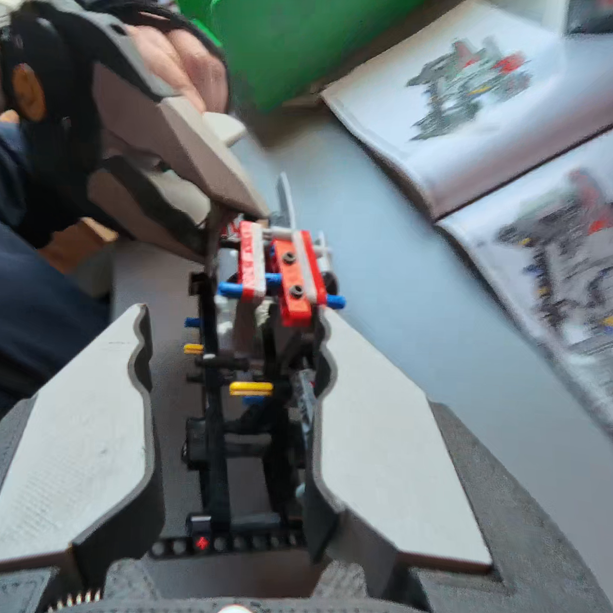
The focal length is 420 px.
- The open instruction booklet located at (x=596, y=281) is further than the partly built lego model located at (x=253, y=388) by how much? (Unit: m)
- 0.063m
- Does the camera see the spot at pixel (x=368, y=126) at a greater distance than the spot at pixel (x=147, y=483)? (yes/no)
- Yes
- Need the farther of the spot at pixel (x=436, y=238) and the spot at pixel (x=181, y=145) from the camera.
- The spot at pixel (x=436, y=238)
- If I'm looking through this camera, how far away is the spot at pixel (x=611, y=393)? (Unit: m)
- 0.189m
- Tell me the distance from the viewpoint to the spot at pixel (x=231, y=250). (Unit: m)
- 0.173m
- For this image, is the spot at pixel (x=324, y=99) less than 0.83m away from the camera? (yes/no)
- Yes
